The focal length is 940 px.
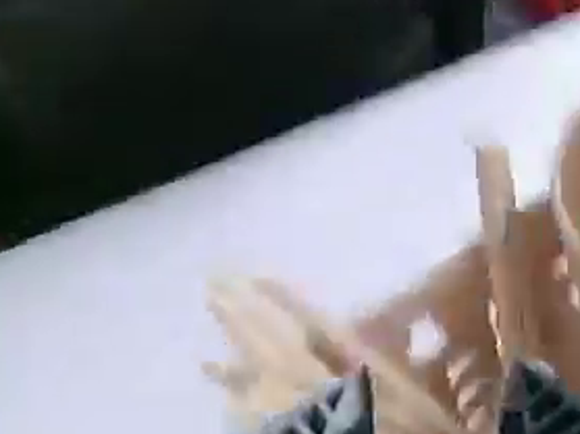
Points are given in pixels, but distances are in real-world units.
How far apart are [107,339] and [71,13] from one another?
0.21 metres

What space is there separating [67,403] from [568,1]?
112.8 cm

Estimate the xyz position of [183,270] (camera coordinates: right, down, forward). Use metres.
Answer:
(-0.045, 0.023, 0.414)

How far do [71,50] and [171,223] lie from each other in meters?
0.17

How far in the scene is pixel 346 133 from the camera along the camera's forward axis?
0.43 metres

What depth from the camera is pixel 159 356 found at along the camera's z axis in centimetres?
39.5

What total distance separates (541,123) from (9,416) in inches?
9.99

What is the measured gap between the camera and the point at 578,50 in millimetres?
427

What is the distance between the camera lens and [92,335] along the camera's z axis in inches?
16.07

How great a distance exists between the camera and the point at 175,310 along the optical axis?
405 millimetres

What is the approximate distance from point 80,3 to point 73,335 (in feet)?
0.66

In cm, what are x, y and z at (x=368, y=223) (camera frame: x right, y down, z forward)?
(3.4, 0.3, 40.4)

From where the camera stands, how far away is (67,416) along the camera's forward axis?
391mm

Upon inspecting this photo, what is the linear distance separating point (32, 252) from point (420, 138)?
0.18 m

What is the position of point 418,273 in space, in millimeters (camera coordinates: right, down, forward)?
(53, 23, 386)

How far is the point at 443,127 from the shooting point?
0.42 meters

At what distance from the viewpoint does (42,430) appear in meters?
0.39

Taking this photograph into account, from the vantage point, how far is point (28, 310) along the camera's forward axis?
424 millimetres
